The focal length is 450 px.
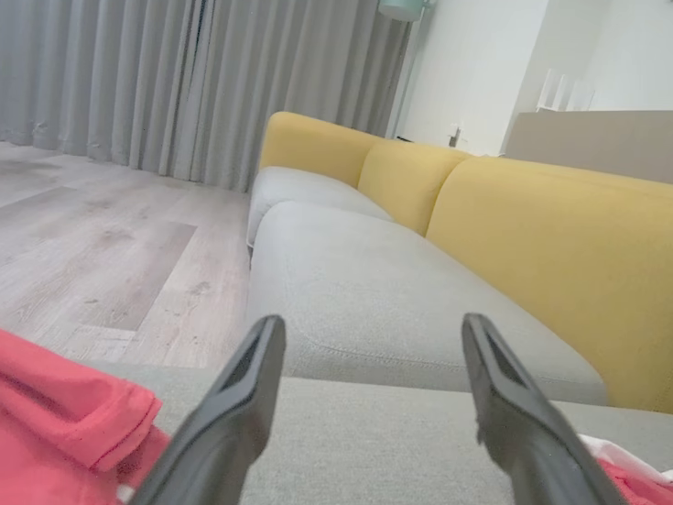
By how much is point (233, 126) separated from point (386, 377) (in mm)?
3183

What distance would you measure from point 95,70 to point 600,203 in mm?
3383

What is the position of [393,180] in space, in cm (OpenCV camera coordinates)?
(26.9, -33.7, 212.8)

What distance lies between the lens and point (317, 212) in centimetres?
137.3

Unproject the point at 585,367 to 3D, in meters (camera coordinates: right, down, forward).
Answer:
(0.427, 0.197, 0.721)

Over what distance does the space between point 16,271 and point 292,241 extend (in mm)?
872

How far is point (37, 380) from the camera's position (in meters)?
0.211

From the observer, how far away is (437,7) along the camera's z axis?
9.918 ft

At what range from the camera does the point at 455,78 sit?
247.5 centimetres

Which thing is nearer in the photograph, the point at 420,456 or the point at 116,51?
the point at 420,456

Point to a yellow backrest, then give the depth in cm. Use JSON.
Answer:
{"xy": [609, 273], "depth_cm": 80.6}

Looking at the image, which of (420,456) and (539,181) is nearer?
(420,456)

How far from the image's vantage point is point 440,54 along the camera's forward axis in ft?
9.107

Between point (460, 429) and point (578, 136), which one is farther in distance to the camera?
point (578, 136)

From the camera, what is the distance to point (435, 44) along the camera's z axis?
290.9cm

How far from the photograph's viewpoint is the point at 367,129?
3.609m

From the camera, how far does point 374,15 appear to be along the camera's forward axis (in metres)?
3.431

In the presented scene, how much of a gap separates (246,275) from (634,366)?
1.349 metres
